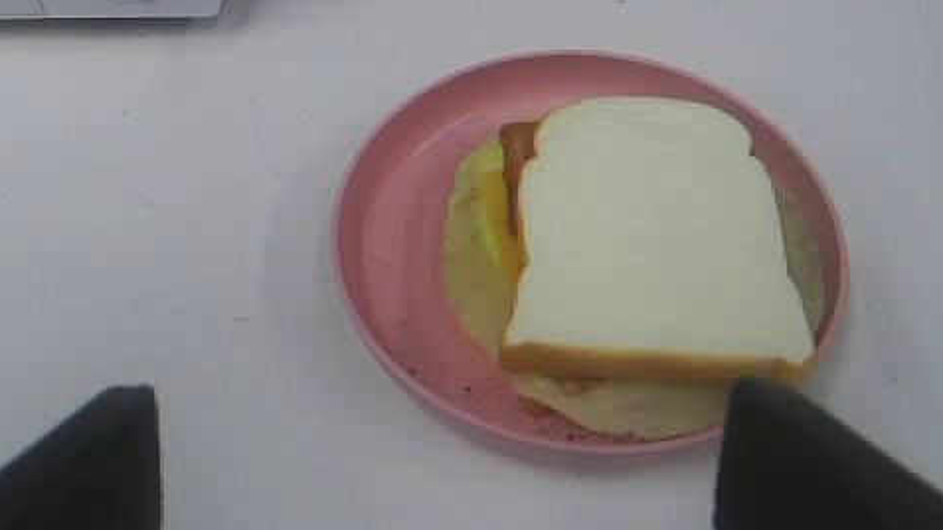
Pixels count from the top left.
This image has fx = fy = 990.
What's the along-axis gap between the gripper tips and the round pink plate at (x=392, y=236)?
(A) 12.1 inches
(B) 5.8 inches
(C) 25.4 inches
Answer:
A
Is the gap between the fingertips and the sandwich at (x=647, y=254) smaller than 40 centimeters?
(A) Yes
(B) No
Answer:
A
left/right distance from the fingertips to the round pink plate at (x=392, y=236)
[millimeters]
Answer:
Left by 15 millimeters.
